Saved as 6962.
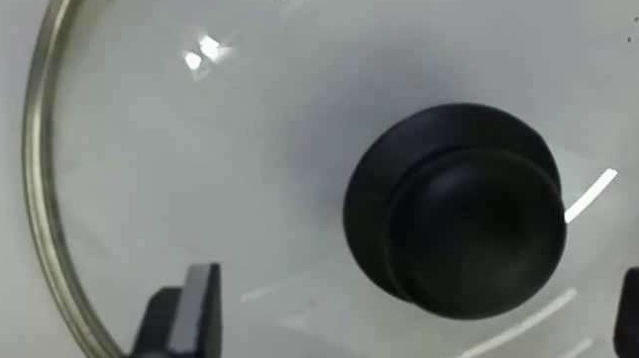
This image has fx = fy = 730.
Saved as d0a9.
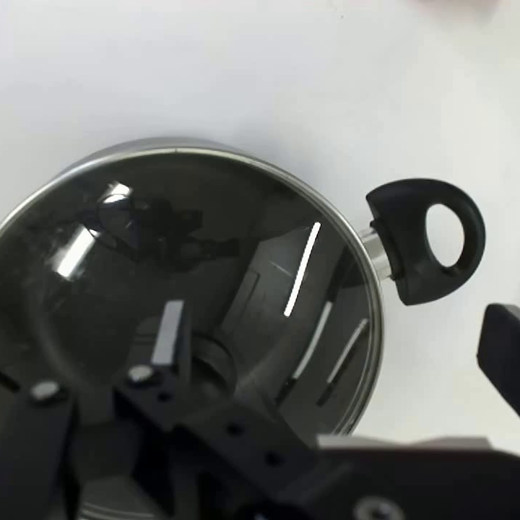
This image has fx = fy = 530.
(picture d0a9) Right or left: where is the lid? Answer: Left.
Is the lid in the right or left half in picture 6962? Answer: Right.
